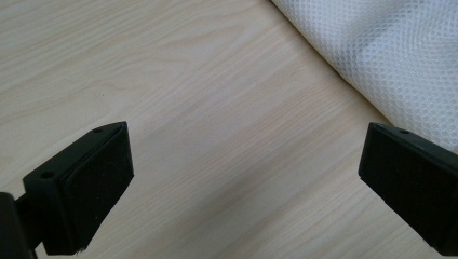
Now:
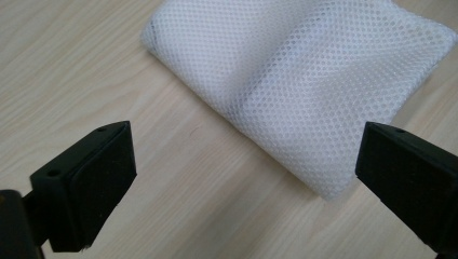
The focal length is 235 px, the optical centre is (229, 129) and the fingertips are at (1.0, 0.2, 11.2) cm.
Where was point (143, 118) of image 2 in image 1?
[247, 50]
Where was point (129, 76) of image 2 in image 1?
[237, 10]
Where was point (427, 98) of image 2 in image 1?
out of view
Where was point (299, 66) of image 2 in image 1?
[428, 22]
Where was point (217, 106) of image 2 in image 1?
[327, 51]
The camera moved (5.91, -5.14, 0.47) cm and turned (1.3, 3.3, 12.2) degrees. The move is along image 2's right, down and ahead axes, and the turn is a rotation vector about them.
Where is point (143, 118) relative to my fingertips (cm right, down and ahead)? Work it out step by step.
In image 1: (247, 50)
Lens distortion: small
With the camera's turn undone = (247, 50) rotated by (-1.3, -3.3, -12.2) degrees = (217, 55)
Disparity in x = 217 − 143 = 74 px
Pixels from centre = 217 − 229 = -12 px
Depth = (focal length × move right − pixels from centre × move ahead) / disparity = (235 × 5.91 − (-12) × 0.47) / 74 = (1388.85 − (-5.64)) / 74 = 1394.49 / 74 = 18.8 cm
Right of the camera = (x − centre x) × depth / focal length = (143 − 229) × 18.8 / 235 = -6.9 cm
Down from the camera = (y − centre y) × depth / focal length = (118 − 129) × 18.8 / 235 = -0.9 cm
Offset = (right, down, depth) − fingertips = (-6.9, -0.9, 18.8) − (1.0, 0.2, 11.2) = (-7.9, -1.1, 7.6) cm
Would closing now pinch that exact spot? no
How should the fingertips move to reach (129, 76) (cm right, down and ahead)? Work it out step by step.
In image 1: (237, 10)
Lens distortion: small
With the camera's turn undone = (237, 10) rotated by (-1.3, -3.3, -12.2) degrees = (199, 19)
Disparity in x = 199 − 129 = 70 px
Pixels from centre = 199 − 229 = -30 px
Depth = (focal length × move right − pixels from centre × move ahead) / disparity = (235 × 5.91 − (-30) × 0.47) / 70 = (1388.85 − (-14.1)) / 70 = 1402.95 / 70 = 20.0 cm
Right of the camera = (x − centre x) × depth / focal length = (129 − 229) × 20.0 / 235 = -8.5 cm
Down from the camera = (y − centre y) × depth / focal length = (76 − 129) × 20.0 / 235 = -4.5 cm
Offset = (right, down, depth) − fingertips = (-8.5, -4.5, 20.0) − (1.0, 0.2, 11.2) = (-9.5, -4.7, 8.8) cm
Would closing now pinch that exact spot? no
